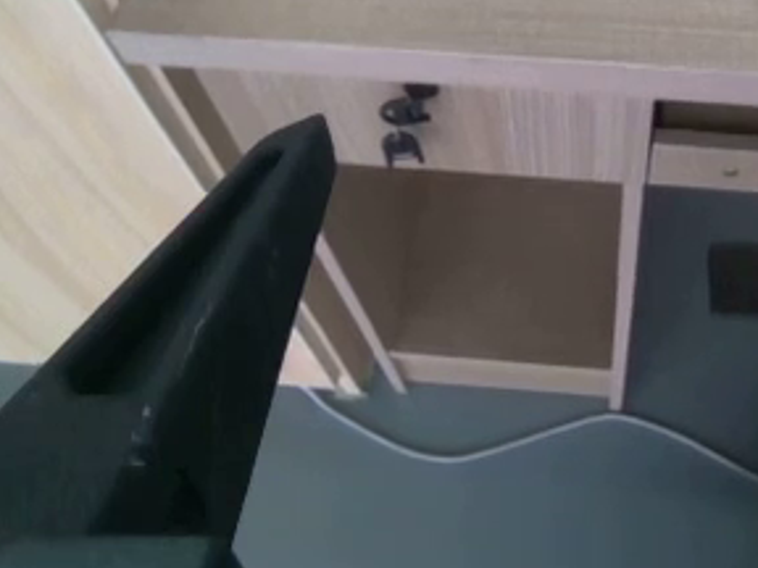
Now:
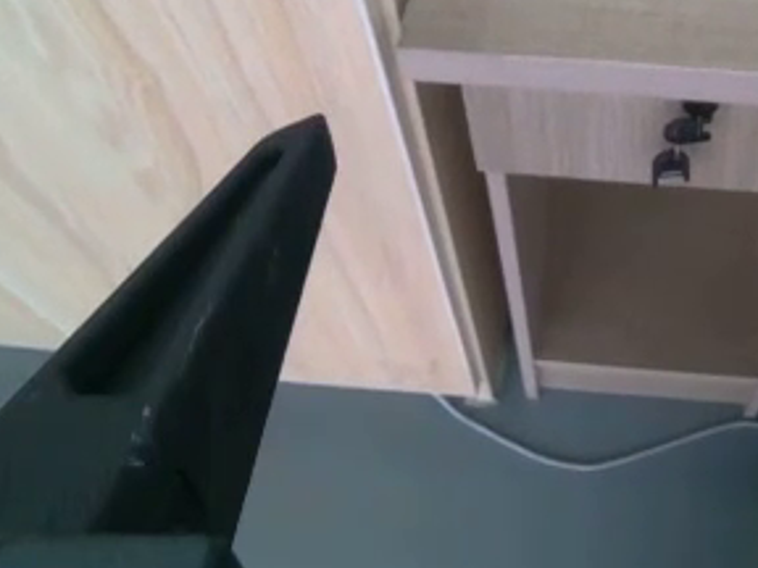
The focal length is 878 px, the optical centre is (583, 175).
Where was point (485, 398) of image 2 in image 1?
[352, 391]
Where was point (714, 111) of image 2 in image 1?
[436, 93]
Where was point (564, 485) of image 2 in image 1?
[426, 476]
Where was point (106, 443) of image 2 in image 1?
on the gripper
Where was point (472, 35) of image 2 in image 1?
[180, 17]
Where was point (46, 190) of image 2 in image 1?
out of view
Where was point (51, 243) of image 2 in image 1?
out of view
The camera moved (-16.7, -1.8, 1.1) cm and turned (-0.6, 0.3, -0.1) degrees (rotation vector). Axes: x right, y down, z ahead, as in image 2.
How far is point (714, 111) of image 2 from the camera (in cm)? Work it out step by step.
Same point in image 1: (436, 93)
Lens distortion: small
Without the rotation = (436, 93) rotated by (0.6, -0.3, 0.1) degrees = (431, 83)
Shift in x = 431 − 714 = -283 px
Pixels from centre = 431 − 583 = -152 px
Depth = (focal length × move right − pixels from centre × move ahead) / shift = (878 × (-16.7) − (-152) × 1.1) / (-283) = (-14662.6 − (-167.2)) / (-283) = -14495.4 / (-283) = 51.2 cm
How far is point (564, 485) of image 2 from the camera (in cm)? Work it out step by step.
Same point in image 1: (426, 476)
Lens distortion: small
Without the rotation = (426, 476) rotated by (0.6, -0.3, 0.1) degrees = (421, 466)
Shift in x = 421 − 564 = -143 px
Pixels from centre = 421 − 583 = -162 px
Depth = (focal length × move right − pixels from centre × move ahead) / shift = (878 × (-16.7) − (-162) × 1.1) / (-143) = (-14662.6 − (-178.2)) / (-143) = -14484.4 / (-143) = 101.3 cm
